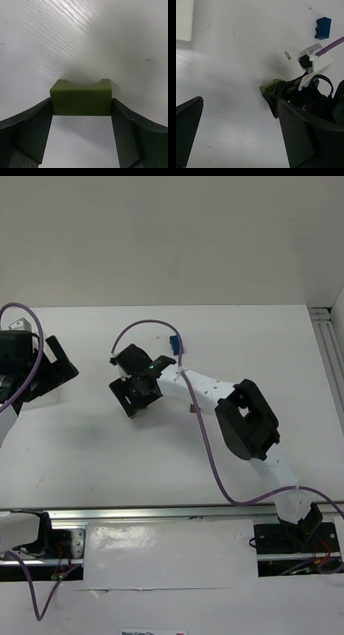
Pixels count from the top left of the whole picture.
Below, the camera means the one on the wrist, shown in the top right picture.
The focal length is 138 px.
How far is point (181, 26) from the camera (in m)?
0.297
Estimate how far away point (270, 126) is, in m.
0.419
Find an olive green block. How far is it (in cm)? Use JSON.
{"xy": [270, 87], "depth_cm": 37.2}
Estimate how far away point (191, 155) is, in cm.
34.1
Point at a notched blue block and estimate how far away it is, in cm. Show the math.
Location: (322, 28)
Endpoints: (321, 39), (324, 17)
Apparent size = √((324 - 321)² + (39 - 17)²) = 22 px
Physical size ≈ 6.6 cm
Depth = focal length · physical size / apparent size = 138 · 6.6 / 22 = 41.4 cm
